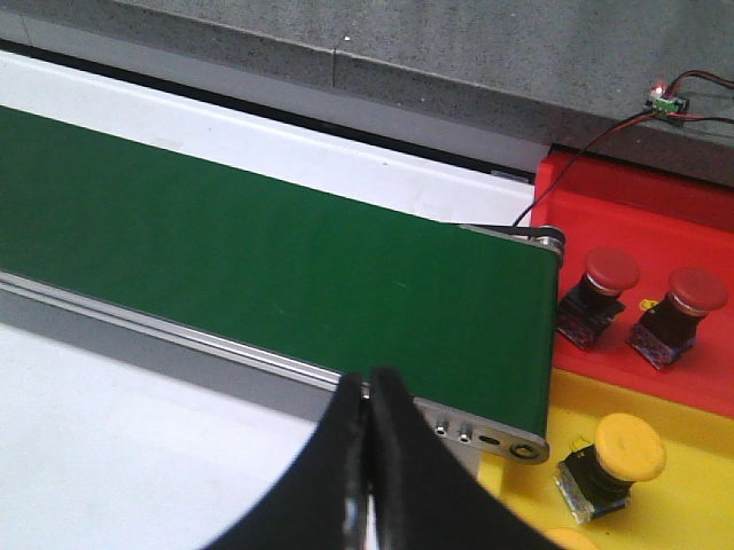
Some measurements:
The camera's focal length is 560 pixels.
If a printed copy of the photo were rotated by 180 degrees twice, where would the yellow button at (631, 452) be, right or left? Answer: right
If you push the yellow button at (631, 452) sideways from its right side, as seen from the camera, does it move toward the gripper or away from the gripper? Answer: toward the gripper
